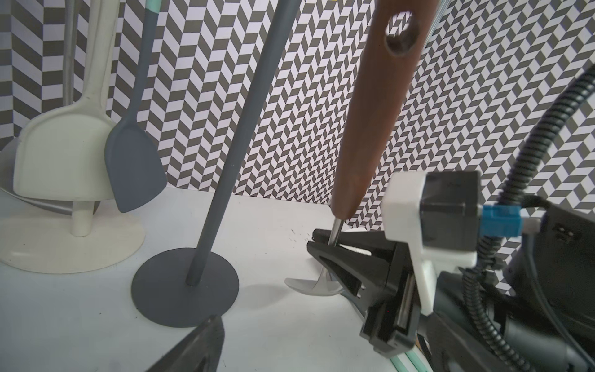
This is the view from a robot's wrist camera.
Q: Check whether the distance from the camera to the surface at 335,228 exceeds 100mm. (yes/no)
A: Yes.
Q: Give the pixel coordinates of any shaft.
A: 334,232
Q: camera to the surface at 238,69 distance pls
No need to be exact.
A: Roughly 473mm.
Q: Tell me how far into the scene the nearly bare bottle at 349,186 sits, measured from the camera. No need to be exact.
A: No nearly bare bottle in this image.
